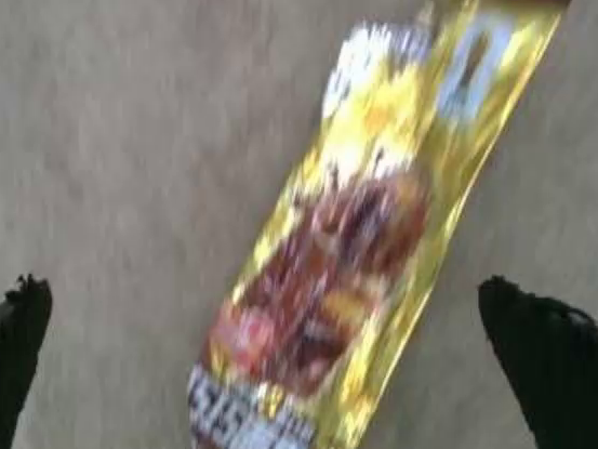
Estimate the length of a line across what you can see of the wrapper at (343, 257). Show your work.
True size: about 6.9 cm
Edges: (267, 222), (427, 297)
Size in the image = sqrt((427 - 267)^2 + (297 - 222)^2) = 177 px
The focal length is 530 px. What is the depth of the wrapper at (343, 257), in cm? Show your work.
Depth = focal length * true size / size in the image = 530 * 6.9 / 177 = 20.7 cm
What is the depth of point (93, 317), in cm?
25.2
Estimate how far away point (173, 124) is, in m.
0.250
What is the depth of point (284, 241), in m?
0.223
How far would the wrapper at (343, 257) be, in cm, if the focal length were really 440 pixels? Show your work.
Depth = focal length * true size / size in the image = 440 * 6.9 / 177 = 17.2 cm
